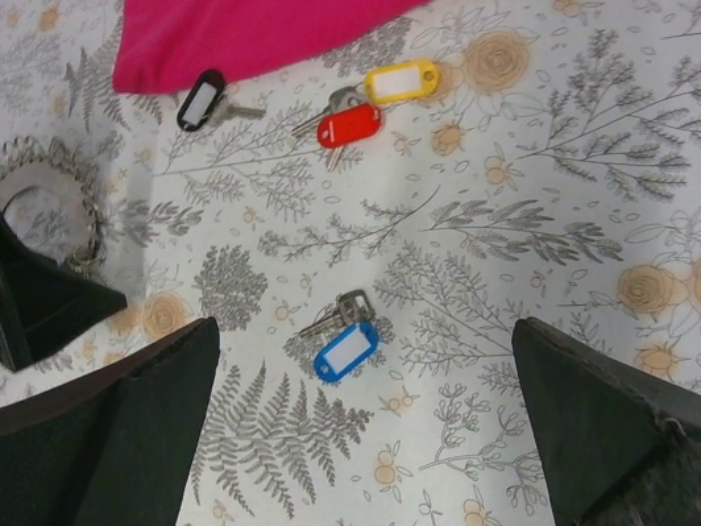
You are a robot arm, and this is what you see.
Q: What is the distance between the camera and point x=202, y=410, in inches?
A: Roughly 5.4 in.
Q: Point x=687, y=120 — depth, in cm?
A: Point x=687, y=120 sits about 27.2 cm away.
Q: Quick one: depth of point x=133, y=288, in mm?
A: Point x=133, y=288 sits about 395 mm away.
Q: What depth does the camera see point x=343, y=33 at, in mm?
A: Roughly 340 mm.
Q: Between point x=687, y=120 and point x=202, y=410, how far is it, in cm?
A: Roughly 28.5 cm.
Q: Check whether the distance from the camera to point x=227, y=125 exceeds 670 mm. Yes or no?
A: no
